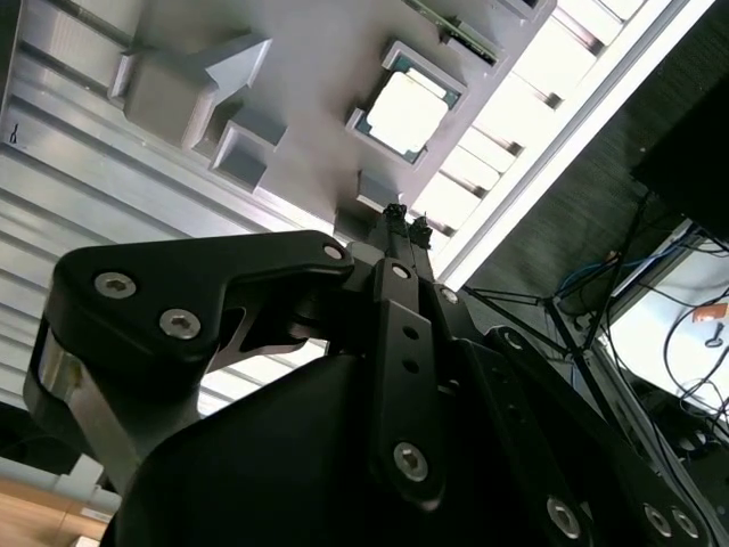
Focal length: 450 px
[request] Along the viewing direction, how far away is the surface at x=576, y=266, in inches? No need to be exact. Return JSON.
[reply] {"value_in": 54}
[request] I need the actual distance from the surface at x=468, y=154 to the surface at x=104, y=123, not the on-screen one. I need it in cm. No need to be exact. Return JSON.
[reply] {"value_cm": 27}
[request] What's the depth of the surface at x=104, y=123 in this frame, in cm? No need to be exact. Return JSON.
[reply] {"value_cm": 32}
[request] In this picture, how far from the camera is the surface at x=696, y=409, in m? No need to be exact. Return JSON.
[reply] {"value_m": 1.54}
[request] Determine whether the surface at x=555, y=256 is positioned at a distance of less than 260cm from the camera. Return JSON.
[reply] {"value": true}
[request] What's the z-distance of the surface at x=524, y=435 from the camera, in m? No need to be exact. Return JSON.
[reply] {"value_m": 0.08}
